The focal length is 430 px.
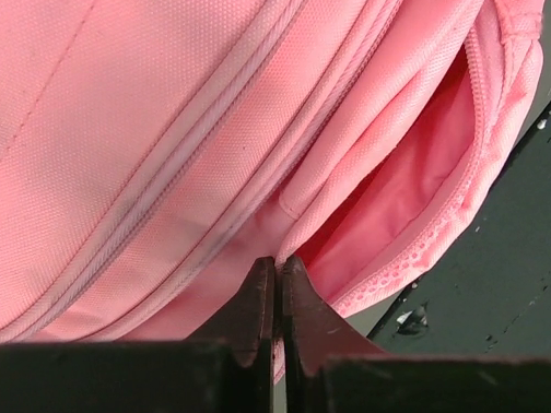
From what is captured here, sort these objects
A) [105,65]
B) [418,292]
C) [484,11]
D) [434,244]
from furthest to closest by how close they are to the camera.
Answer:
[418,292]
[434,244]
[484,11]
[105,65]

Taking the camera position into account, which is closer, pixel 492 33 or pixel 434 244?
pixel 492 33

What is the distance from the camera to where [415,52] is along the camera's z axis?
0.380 ft

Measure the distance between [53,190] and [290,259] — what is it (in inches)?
2.82

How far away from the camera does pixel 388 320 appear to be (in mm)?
237

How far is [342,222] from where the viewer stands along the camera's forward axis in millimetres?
160

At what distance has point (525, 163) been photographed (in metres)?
0.205

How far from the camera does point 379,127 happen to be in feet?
0.413

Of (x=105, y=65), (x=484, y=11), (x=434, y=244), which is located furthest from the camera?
(x=434, y=244)

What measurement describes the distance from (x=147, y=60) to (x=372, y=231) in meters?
0.095

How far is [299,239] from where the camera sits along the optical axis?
0.454ft

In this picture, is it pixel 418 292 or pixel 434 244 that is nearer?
pixel 434 244

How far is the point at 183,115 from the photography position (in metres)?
0.109

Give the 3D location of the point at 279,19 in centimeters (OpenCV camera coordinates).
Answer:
(0.1, -4.5, 10.3)

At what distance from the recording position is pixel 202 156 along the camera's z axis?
4.66 inches

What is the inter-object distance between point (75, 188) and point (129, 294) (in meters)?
0.043

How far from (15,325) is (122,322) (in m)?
0.032

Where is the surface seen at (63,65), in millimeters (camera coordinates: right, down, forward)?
(-50, -33, 101)

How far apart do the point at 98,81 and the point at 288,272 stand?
0.072 meters

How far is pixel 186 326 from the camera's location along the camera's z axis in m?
0.155

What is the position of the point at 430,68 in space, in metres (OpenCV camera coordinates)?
(0.044, -0.039, 0.121)

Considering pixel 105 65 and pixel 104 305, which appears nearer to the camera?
pixel 105 65

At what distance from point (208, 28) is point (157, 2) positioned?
0.012 metres
